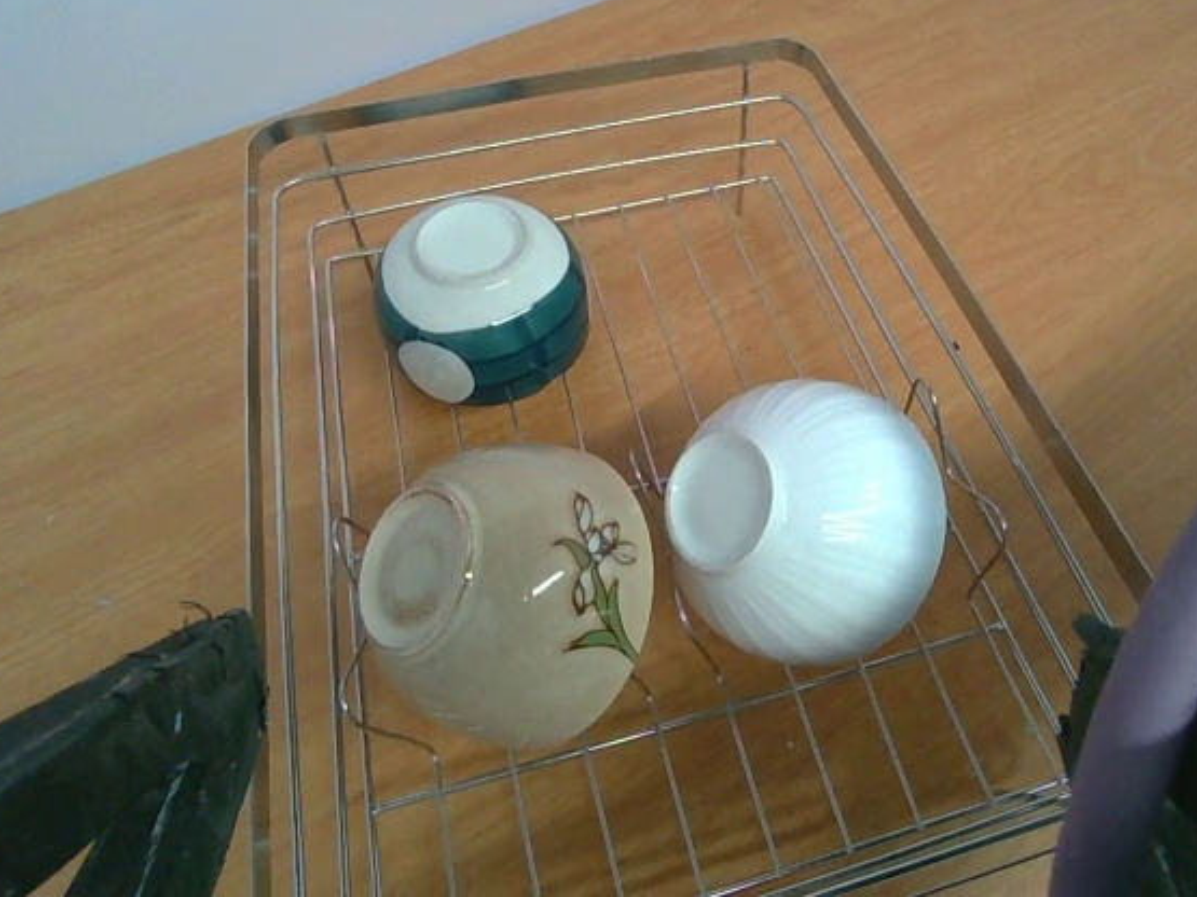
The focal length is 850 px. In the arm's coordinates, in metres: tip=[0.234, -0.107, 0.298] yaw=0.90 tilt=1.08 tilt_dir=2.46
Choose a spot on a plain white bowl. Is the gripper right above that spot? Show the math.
Plain white bowl: pixel (803, 503)
Spot straight below the gripper: (645, 888)
Error right in the image ≈ 0.054 m
Error up in the image ≈ 0.112 m
Image right, in the arm's axes = (cos(yaw), sin(yaw)) = (cos(0.90), sin(0.90)) = (0.622, 0.783)
Image up, in the arm's axes = (-sin(yaw), cos(yaw)) = (-0.783, 0.622)
Move = error right * image right + error up * image up = 0.054 * (0.622, 0.783) + 0.112 * (-0.783, 0.622) = (-0.054, 0.112) m
Target = tip + move = (0.234, -0.107) + (-0.054, 0.112) = (0.180, 0.005) m
Length of the move = sqrt((-0.054)^2 + 0.112^2) = 0.124 m
Lined up (within 0.02 m)? 0.124 >= 0.02, so no
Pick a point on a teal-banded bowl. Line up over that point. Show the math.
Teal-banded bowl: pixel (482, 313)
Spot straight below the gripper: (645, 888)
Error right in the image ≈ -0.082 m
Error up in the image ≈ 0.227 m
Image right, in the arm's axes = (cos(yaw), sin(yaw)) = (cos(0.90), sin(0.90)) = (0.622, 0.783)
Image up, in the arm's axes = (-sin(yaw), cos(yaw)) = (-0.783, 0.622)
Move = error right * image right + error up * image up = -0.082 * (0.622, 0.783) + 0.227 * (-0.783, 0.622) = (-0.229, 0.077) m
Target = tip + move = (0.234, -0.107) + (-0.229, 0.077) = (0.005, -0.030) m
Length of the move = sqrt((-0.229)^2 + 0.077^2) = 0.242 m
Lined up before moving (within 0.02 m)? 0.242 >= 0.02, so no
